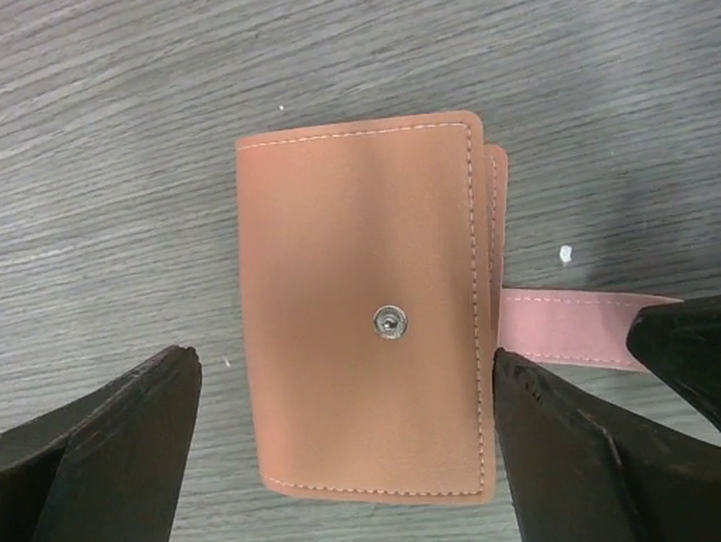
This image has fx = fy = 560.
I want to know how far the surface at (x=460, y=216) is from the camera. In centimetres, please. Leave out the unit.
14.6
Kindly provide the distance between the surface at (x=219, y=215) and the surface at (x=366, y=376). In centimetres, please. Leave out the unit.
7.2
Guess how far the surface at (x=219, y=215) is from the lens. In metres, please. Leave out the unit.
0.183
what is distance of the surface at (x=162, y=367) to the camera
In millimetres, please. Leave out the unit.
131
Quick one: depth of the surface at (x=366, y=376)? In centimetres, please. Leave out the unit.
15.6
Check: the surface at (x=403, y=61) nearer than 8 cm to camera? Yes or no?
No
